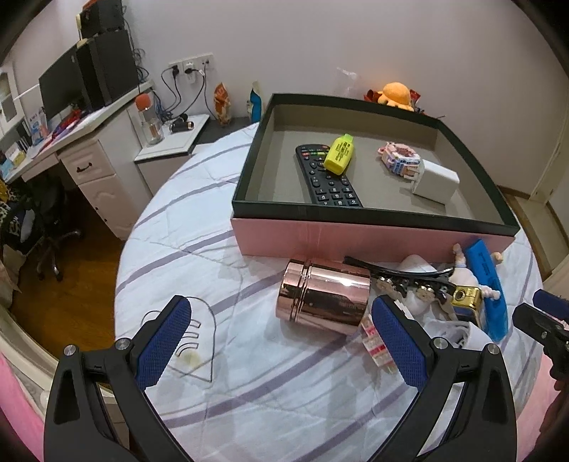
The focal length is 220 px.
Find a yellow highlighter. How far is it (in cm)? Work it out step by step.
Position in the image: (340, 152)
Edge pixels: (329, 148), (351, 158)
Span in pixels = sqrt((351 - 329)^2 + (158 - 148)^2) = 24 px
True span ≈ 2.5 cm
Distance from the camera = focal length * true span / span in pixels = 220 * 2.5 / 24 = 22.9 cm
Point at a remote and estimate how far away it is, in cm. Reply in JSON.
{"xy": [327, 177], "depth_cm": 20.8}
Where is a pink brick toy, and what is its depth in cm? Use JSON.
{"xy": [400, 160], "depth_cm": 22.3}
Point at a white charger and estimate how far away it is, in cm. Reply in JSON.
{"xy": [436, 181], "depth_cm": 19.1}
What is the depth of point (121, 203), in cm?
84.0
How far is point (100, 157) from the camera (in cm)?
61.7
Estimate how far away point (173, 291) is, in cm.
15.8
